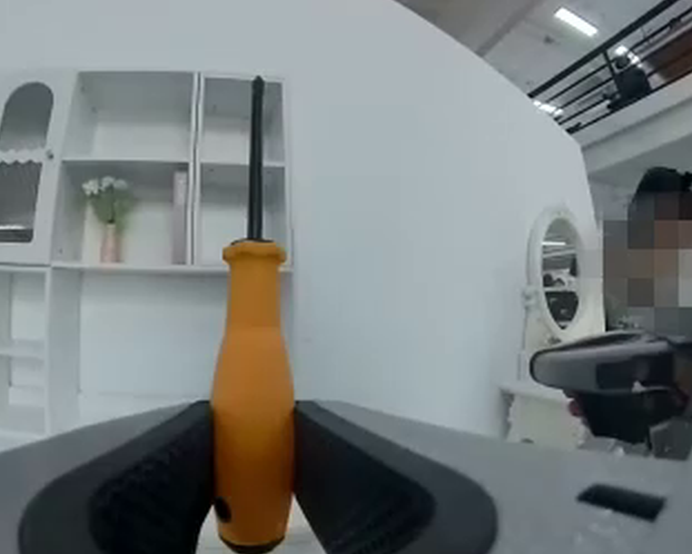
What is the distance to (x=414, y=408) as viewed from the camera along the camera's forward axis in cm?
135.0

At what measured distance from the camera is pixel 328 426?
0.308ft

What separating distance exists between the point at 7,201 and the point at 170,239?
526mm

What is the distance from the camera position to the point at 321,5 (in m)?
1.308

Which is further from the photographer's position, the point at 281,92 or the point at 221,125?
the point at 221,125

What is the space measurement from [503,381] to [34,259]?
187.3cm

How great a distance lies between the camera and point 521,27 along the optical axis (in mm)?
4748

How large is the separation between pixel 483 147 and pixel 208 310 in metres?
1.471

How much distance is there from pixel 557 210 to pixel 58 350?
2.234 metres

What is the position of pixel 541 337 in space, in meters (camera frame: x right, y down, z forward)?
(0.963, 0.298, 1.638)

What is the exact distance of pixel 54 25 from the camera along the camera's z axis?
795mm

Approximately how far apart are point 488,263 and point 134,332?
4.844ft

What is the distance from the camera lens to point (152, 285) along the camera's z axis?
0.982 meters

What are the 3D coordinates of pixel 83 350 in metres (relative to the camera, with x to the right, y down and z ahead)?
(-0.838, 0.269, 0.875)

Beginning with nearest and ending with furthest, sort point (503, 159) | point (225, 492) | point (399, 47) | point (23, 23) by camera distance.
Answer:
point (225, 492) < point (23, 23) < point (399, 47) < point (503, 159)

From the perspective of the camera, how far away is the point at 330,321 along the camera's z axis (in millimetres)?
1216

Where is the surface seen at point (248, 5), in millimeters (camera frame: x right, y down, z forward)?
(-358, -1189, 1152)

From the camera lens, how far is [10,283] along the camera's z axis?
75.8 centimetres

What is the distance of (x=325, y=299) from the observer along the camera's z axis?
121.3cm

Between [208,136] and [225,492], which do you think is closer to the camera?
[225,492]

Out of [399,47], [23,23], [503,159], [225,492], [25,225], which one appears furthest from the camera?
[503,159]

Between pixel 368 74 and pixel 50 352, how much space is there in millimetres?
1592
